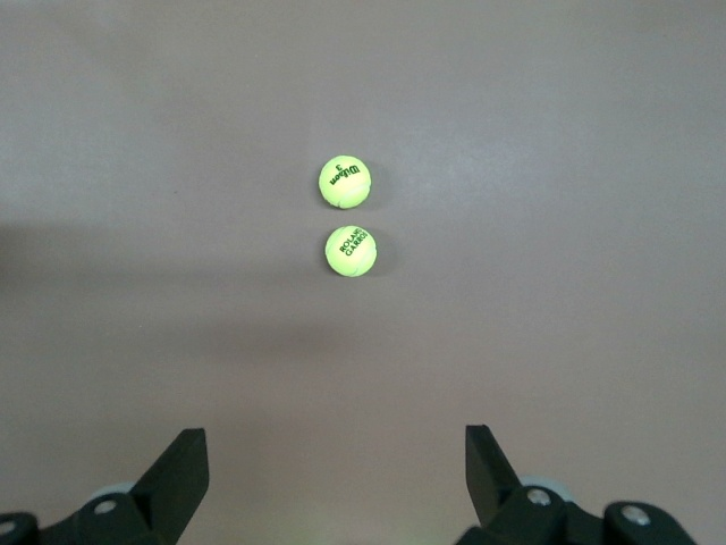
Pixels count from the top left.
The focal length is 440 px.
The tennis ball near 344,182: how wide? It measures about 6.6 cm.
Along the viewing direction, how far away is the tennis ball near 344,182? It's 55.9 cm away.
